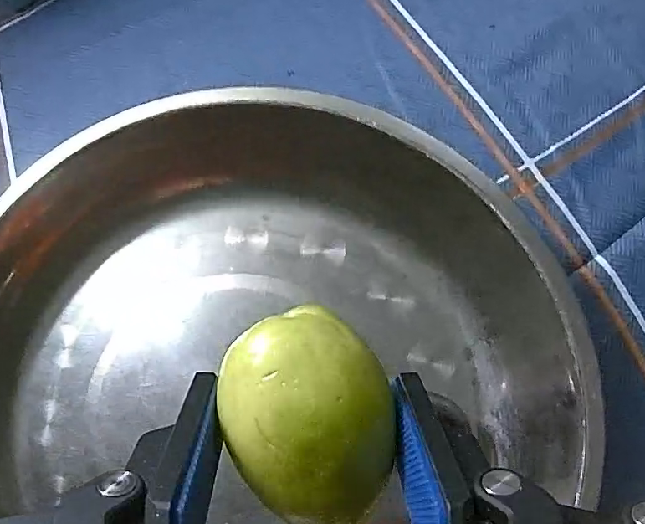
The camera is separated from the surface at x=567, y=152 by 20 centimetres.
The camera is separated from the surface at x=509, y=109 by 21 centimetres.
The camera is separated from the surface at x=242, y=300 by 18 centimetres.
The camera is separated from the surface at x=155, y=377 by 18 centimetres.
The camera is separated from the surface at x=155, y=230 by 19 centimetres.
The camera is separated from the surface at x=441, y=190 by 17 centimetres.
